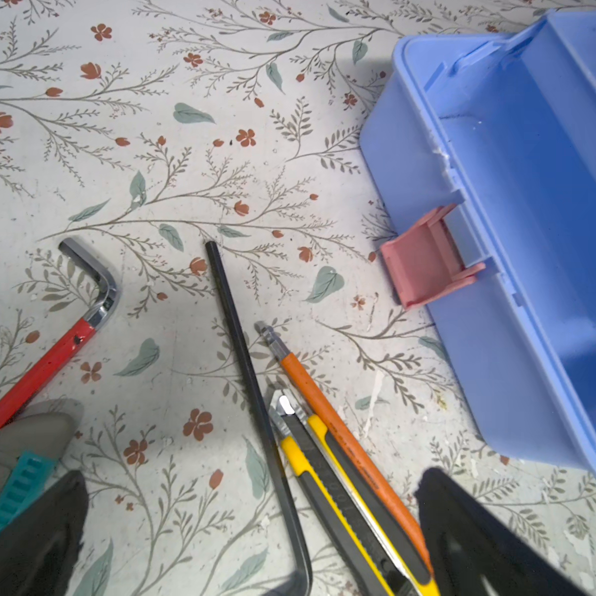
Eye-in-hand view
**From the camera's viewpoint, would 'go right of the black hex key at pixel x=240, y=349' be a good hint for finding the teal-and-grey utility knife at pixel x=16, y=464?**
no

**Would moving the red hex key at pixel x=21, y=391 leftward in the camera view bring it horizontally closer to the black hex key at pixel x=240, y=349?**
no

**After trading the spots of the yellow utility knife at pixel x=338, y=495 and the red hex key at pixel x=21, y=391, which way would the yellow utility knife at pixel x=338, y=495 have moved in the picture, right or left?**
left

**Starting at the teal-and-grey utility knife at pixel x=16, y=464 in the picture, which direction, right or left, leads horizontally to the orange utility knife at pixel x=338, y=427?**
right

